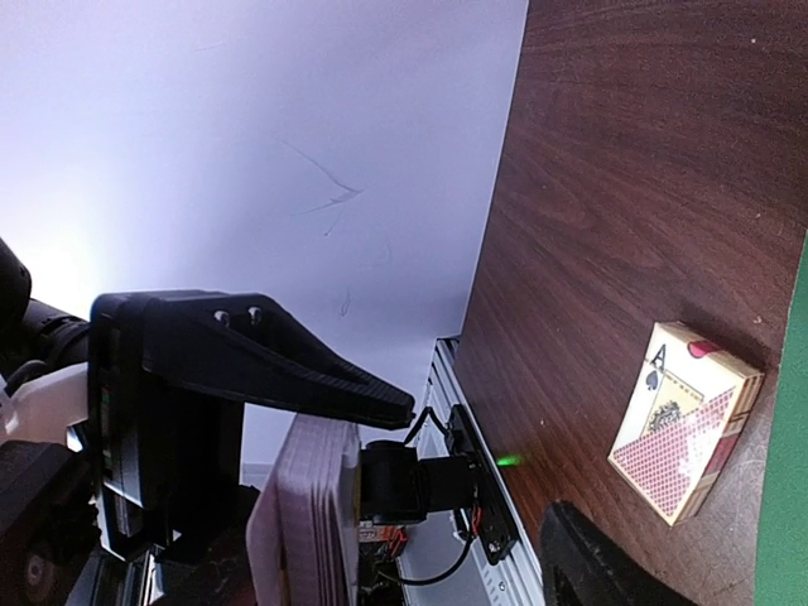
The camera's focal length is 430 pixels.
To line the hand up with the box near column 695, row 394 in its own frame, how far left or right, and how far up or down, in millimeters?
It's 135 millimeters to the right and 24 millimeters down in the gripper's frame.
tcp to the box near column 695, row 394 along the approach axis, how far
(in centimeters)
7.7 centimeters more.
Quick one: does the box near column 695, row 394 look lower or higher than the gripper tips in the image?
In the image, the box near column 695, row 394 appears higher than the gripper tips.
